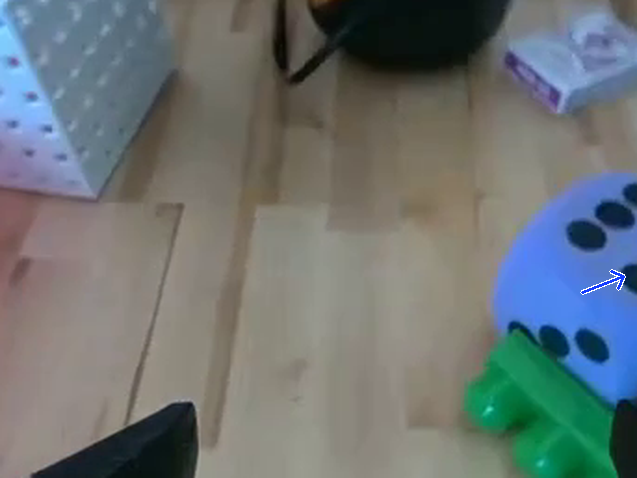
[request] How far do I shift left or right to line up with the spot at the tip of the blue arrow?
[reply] It comes to 3.8 inches to the right.
